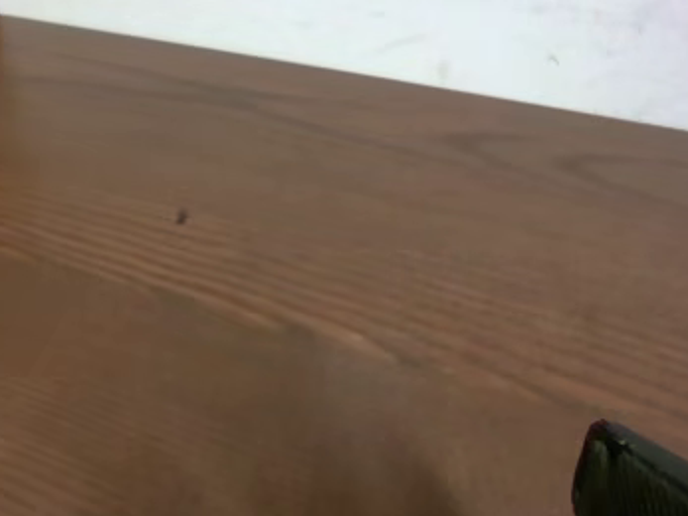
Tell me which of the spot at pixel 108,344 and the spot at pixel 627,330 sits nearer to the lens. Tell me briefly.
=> Should be the spot at pixel 108,344.
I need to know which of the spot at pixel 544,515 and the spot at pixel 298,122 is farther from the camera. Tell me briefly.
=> The farther one is the spot at pixel 298,122.
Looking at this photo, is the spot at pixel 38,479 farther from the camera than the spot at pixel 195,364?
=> No.
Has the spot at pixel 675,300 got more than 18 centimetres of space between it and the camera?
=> Yes.
